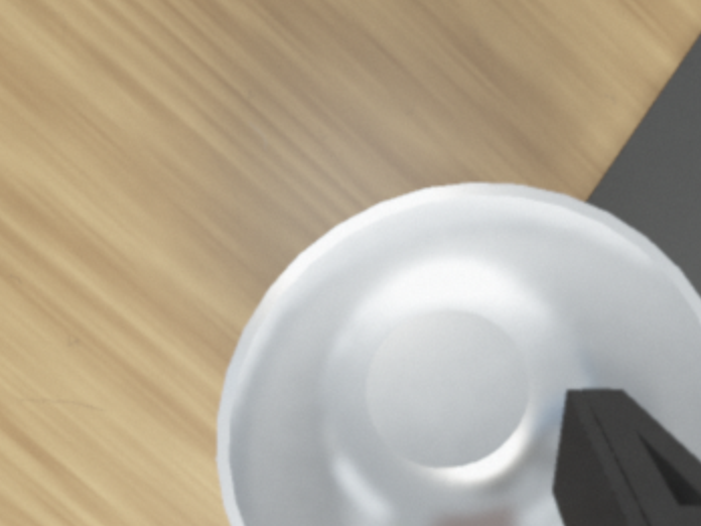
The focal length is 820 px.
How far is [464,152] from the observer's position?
0.258 m

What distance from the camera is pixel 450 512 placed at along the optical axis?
262 millimetres

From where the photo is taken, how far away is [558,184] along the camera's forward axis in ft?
0.853

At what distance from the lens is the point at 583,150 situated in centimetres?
25.9

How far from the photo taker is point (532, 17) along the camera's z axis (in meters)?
0.253

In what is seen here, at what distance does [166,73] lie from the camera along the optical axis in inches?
9.89

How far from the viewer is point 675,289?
0.208 m

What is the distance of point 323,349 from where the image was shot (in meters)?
0.251
